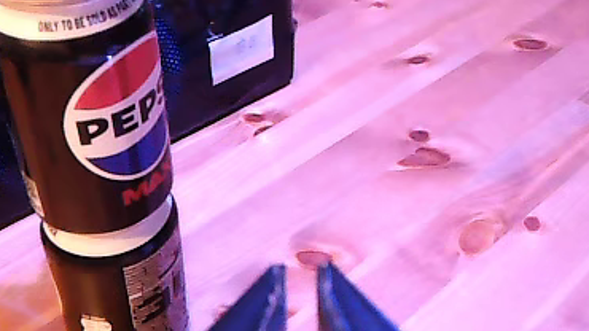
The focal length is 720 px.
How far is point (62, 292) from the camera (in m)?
0.347
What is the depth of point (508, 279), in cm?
44.8
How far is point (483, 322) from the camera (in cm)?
42.3
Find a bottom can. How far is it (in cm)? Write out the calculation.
Position in the image: (118, 280)
Edge pixels: (63, 307), (183, 281)
Apparent size = √((183 − 63)² + (307 − 281)²) = 123 px
Real size ≈ 5.9 cm
Depth = focal length × real size ÷ apparent size = 720 × 5.9 ÷ 123 = 34.5 cm
